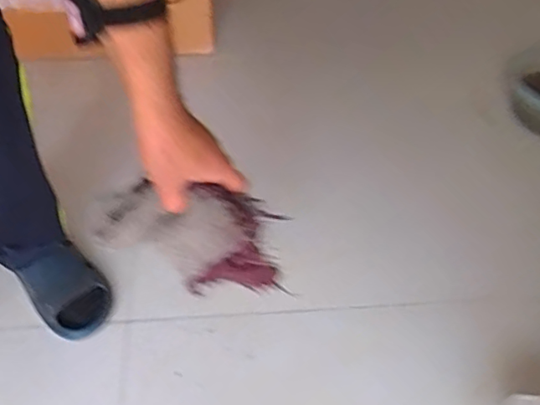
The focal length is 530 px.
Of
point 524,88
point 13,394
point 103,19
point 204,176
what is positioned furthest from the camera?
point 524,88

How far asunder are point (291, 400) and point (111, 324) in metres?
0.313

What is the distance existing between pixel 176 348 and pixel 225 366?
0.278ft

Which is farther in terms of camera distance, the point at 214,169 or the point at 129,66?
the point at 214,169

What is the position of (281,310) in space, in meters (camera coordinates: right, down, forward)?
(0.019, 0.176, 0.875)

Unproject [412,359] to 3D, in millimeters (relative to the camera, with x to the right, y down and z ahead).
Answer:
(215, 238, 826)

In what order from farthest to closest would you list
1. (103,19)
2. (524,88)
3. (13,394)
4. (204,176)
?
(524,88) → (13,394) → (204,176) → (103,19)

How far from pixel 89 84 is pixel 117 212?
93.1 centimetres

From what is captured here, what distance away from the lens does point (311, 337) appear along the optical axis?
84.5cm

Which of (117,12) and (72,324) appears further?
(72,324)

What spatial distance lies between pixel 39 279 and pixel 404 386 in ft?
1.943

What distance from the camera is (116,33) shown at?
43.3 centimetres

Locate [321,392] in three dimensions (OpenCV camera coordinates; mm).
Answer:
(75, 281, 798)

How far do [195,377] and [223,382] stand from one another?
4.3cm

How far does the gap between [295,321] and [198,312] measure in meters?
0.160

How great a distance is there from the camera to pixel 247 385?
798 mm

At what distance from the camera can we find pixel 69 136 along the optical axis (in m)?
1.377

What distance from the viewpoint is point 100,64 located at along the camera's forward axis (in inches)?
54.25

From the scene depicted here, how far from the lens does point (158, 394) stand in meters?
0.780

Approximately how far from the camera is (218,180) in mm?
542

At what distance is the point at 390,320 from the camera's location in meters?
0.877

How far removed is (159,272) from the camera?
936mm

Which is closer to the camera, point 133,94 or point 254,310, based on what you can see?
point 133,94
